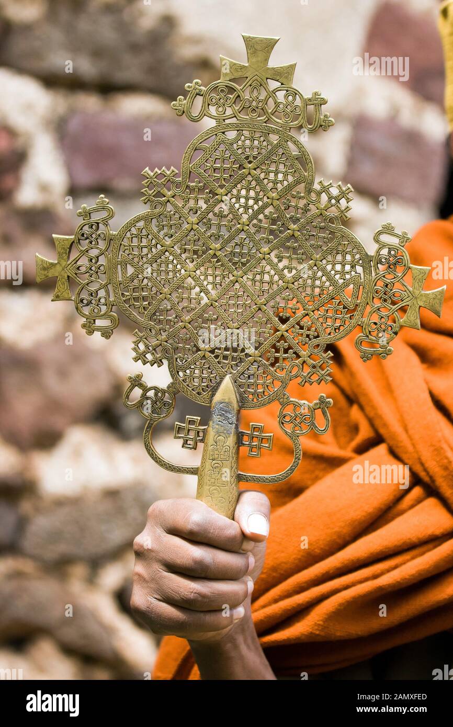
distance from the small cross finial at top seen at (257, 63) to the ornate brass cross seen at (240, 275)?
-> 5 inches
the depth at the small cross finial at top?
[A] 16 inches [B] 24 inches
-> B
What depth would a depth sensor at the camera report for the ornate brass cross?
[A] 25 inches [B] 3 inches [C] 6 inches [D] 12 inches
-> A
